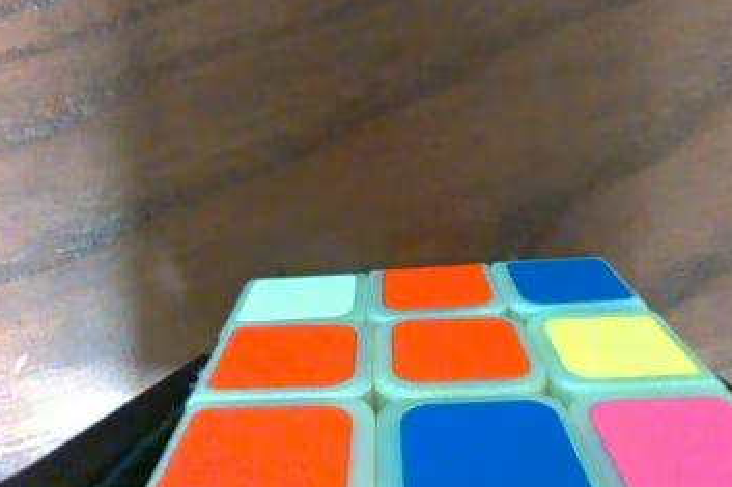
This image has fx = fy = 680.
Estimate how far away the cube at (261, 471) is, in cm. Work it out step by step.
True size ≈ 1.9 cm
Edge pixels: (153, 473), (373, 470)
Size in pixels = √((373 − 153)² + (473 − 470)²) = 220 px
Depth = focal length × true size / size in pixels = 680 × 1.9 / 220 = 5.9 cm
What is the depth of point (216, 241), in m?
0.101
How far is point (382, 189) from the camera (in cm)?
10.2
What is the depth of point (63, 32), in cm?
9.3
